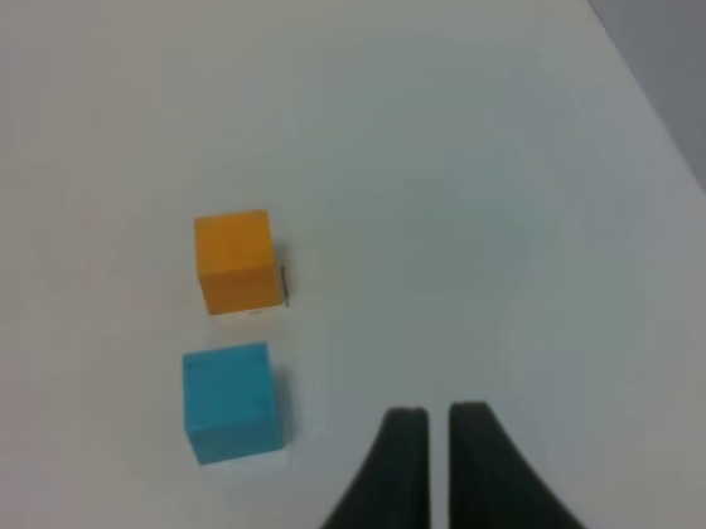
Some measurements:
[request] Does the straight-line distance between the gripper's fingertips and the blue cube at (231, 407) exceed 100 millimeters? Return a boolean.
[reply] True
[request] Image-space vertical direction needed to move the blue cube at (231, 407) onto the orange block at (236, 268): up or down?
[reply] Up.
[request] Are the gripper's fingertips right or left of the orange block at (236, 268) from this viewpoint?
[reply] Right.
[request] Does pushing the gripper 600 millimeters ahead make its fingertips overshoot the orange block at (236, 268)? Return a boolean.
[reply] True
